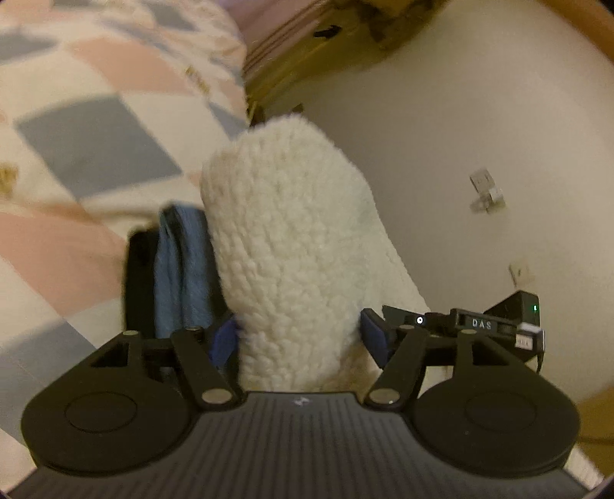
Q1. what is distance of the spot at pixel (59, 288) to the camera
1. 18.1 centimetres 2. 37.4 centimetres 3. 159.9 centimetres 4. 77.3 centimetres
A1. 1

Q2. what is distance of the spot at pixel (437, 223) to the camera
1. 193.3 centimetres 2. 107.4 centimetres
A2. 2

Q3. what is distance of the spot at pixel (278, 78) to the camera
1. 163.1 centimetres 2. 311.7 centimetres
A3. 1

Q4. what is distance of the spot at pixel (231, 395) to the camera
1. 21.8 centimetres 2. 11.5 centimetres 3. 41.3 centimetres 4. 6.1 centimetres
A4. 4

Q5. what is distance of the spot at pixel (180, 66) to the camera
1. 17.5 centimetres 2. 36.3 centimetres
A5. 2

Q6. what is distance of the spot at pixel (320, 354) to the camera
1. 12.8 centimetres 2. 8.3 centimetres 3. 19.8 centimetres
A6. 1

